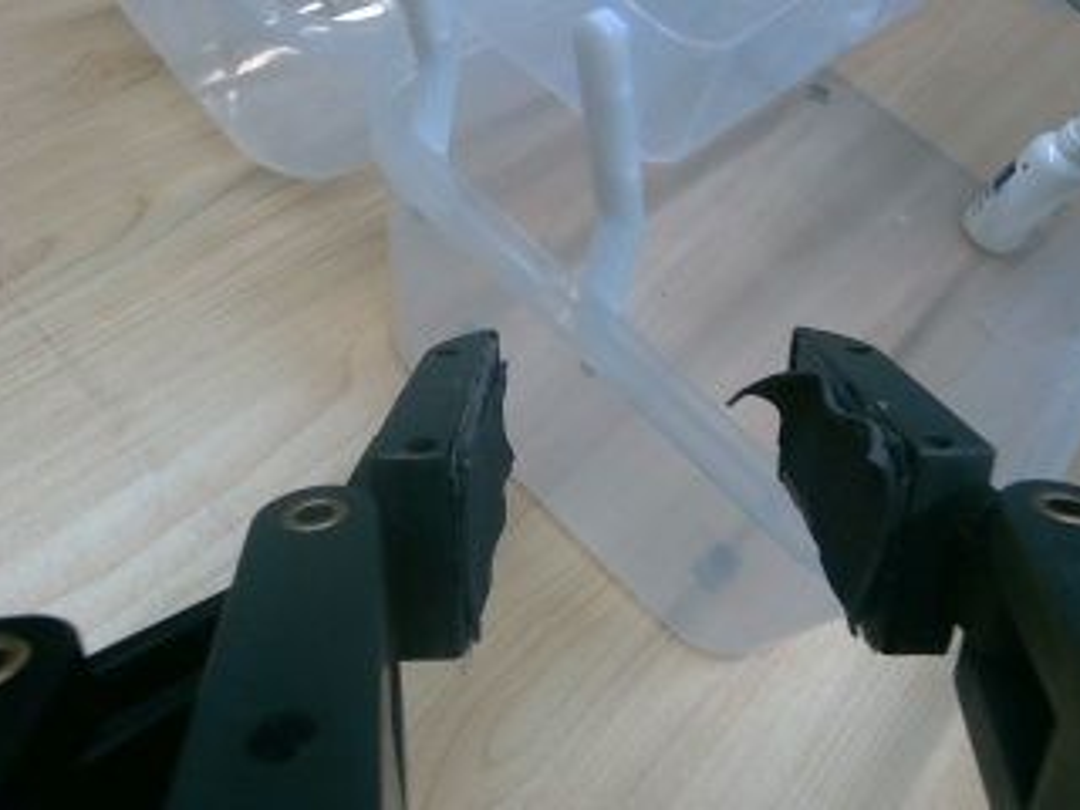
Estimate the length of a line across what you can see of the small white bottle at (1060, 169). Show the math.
True span ≈ 2.8 cm
Endpoints: (1032, 141), (1078, 187)
Apparent span = √((1078 - 1032)² + (187 - 141)²) = 65 px
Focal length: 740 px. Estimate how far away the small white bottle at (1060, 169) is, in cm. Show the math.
Depth = focal length × true span / apparent span = 740 × 2.8 / 65 = 31.9 cm
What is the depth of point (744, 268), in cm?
31.5
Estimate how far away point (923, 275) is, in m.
0.340
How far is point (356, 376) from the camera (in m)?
0.249
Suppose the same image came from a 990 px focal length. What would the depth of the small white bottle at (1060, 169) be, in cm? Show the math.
Depth = focal length × true span / apparent span = 990 × 2.8 / 65 = 42.6 cm
